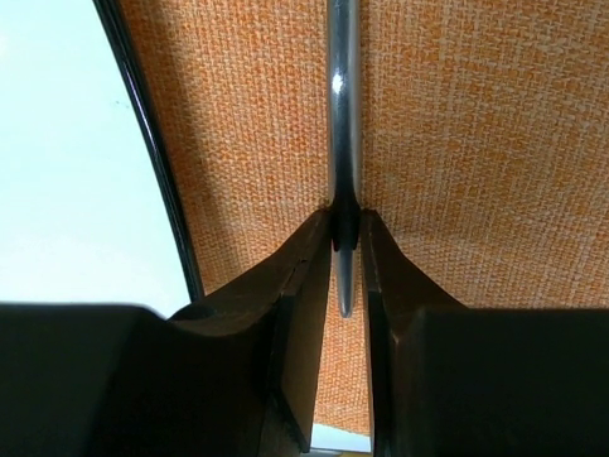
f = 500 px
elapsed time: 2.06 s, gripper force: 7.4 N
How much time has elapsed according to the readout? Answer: 2.06 s
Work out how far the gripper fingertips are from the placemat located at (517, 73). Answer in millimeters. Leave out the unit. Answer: 69
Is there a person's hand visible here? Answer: No, none is visible.
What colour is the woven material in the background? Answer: The woven material is orange-brown.
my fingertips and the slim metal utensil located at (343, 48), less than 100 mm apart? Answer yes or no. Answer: yes
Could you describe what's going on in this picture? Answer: Two dark gripper fingers are closed around a slim, shiny metal piece that reaches in from the top of the view. Behind it is an orange-brown woven surface. On the left there is a pale, smooth area with a dark, glossy edge.
